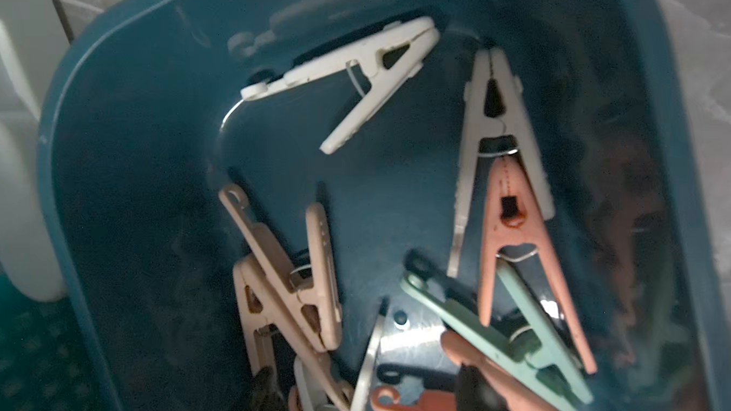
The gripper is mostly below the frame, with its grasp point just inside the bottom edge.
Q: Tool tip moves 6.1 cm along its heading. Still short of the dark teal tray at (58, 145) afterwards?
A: no
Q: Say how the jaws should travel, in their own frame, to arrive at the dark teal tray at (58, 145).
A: left: 8.8 cm; up: 4.9 cm; forward: 3.6 cm
